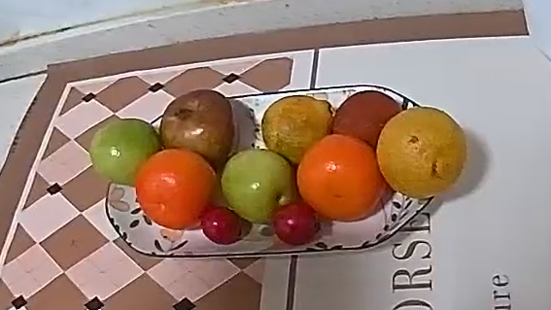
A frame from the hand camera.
(1) Measure the width of the yellow citrus at (420, 152) from the image. Answer in centimeters. If something is missing from the image, reply 'NOT_FOUND'.
Solution: 6.1
(2) Need depth of the patterned oval plate at (360, 237) from the camera. Answer in centimeters. If something is missing from the image, reply 'NOT_FOUND'.
Solution: 43.2
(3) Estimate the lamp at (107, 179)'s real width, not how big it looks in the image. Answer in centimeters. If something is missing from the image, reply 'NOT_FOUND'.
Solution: NOT_FOUND
